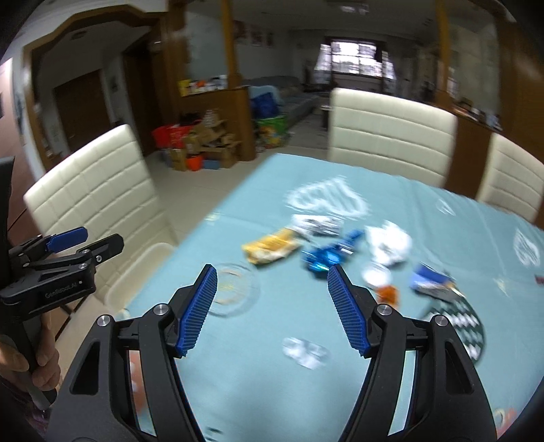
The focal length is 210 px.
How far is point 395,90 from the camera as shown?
386.5 cm

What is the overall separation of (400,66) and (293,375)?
594.1 centimetres

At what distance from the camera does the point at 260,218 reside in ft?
1.272

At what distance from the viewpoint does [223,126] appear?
7.081 ft

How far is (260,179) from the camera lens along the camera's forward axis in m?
0.501

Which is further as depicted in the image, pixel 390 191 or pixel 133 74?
pixel 133 74

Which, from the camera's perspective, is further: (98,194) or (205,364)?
(98,194)

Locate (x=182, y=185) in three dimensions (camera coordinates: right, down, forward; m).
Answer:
(-0.954, -0.349, 2.079)

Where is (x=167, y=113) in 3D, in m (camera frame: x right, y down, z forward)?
(-1.354, -1.351, 2.224)

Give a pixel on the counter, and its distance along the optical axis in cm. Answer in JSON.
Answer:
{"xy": [211, 340], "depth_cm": 21.9}

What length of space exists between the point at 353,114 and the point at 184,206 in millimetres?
1621

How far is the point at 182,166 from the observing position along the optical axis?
2312 millimetres

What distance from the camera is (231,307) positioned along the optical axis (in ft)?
0.836

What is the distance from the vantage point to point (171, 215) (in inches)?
66.72

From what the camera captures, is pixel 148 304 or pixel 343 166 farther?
pixel 343 166

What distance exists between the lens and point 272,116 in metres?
2.507

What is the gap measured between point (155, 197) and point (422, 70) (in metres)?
5.077

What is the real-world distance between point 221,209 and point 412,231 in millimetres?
380
